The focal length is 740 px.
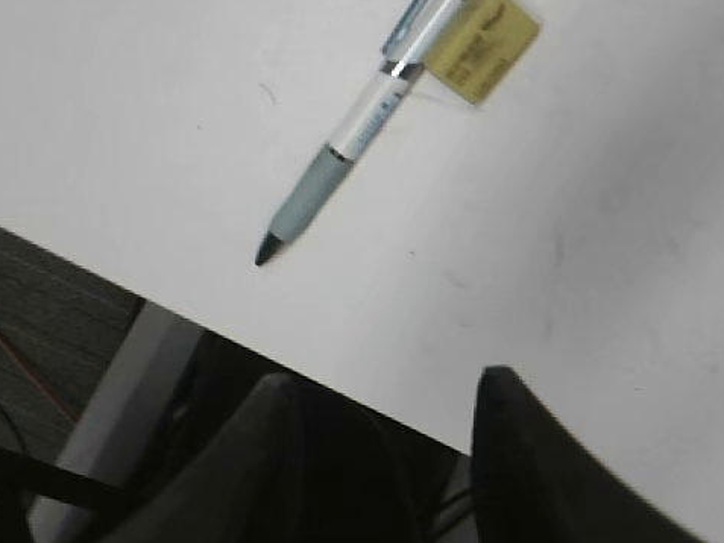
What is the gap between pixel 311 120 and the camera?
261 mm

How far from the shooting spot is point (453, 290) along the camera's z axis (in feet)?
0.894

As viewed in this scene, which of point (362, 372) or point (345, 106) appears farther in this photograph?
point (362, 372)

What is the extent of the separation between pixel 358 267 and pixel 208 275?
0.060 m

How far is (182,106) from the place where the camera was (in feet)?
0.883

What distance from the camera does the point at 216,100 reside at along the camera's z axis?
0.872ft

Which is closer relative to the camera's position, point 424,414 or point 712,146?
point 712,146

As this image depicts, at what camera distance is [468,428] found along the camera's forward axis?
0.956 ft

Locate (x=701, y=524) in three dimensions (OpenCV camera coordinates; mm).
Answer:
(132, 98, 286)

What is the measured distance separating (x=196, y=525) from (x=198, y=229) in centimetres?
21.6

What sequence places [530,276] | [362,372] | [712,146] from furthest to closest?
[362,372] > [530,276] > [712,146]

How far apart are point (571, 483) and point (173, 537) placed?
43 mm

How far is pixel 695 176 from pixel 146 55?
0.192m

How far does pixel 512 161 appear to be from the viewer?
252mm

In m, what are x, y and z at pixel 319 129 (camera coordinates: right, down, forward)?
(-0.015, -0.050, 0.262)

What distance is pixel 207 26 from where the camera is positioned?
0.846 ft

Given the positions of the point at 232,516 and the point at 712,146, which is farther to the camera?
the point at 712,146

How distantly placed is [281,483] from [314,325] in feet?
0.614

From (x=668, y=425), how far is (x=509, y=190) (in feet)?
0.354

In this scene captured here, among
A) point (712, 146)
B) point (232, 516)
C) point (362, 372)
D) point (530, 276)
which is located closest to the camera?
point (232, 516)

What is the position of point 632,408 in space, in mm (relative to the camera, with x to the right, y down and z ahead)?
(101, 51, 274)

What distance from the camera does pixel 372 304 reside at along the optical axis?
0.921 feet

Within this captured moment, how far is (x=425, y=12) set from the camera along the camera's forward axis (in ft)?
0.787
